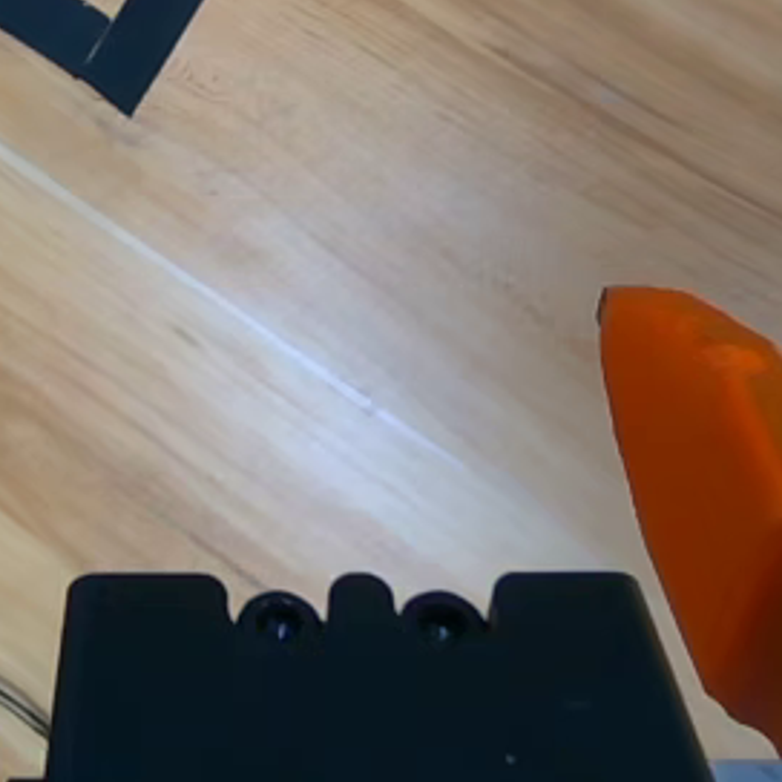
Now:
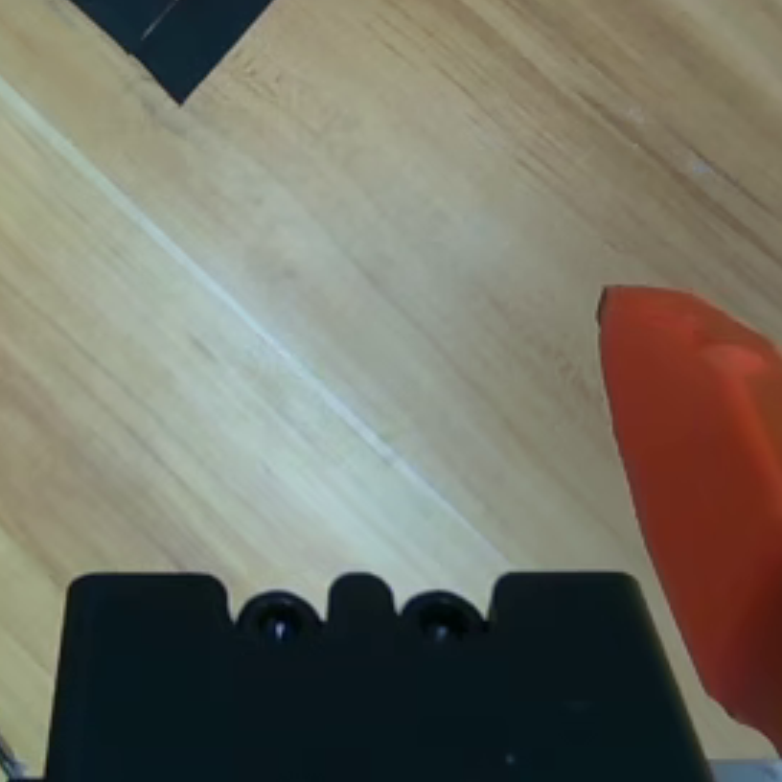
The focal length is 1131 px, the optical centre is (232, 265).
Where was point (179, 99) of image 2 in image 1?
[128, 112]
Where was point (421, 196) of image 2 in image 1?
[359, 164]
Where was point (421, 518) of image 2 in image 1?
[407, 459]
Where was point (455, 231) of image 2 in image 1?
[395, 190]
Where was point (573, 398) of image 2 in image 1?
[527, 324]
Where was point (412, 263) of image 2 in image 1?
[361, 225]
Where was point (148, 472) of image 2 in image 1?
[153, 458]
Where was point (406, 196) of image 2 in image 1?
[346, 166]
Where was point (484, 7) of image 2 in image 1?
out of view
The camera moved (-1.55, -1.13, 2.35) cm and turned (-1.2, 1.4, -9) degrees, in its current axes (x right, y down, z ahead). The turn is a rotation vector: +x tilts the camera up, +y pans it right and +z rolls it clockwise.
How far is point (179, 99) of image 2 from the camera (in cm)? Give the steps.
Match in image 1: (128, 112)
Lens distortion: small
Without the rotation = (128, 112) rotated by (1.2, -1.4, 9) degrees = (127, 71)
Parallax in x = 127 - 179 = -52 px
Pixels from centre = 127 - 232 = -105 px
Depth = (focal length * move right - pixels from centre * move ahead) / parallax = (1131 * (-1.55) - (-105) * 2.35) / (-52) = (-1753.05 - (-246.75)) / (-52) = -1506.3 / (-52) = 29.0 cm
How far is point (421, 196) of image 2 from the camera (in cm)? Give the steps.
Match in image 1: (359, 164)
Lens distortion: small
Without the rotation = (359, 164) rotated by (1.2, -1.4, 9) degrees = (347, 159)
Parallax in x = 347 - 421 = -74 px
Pixels from centre = 347 - 232 = 115 px
Depth = (focal length * move right - pixels from centre * move ahead) / parallax = (1131 * (-1.55) - 115 * 2.35) / (-74) = (-1753.05 - 270.25) / (-74) = -2023.3 / (-74) = 27.3 cm
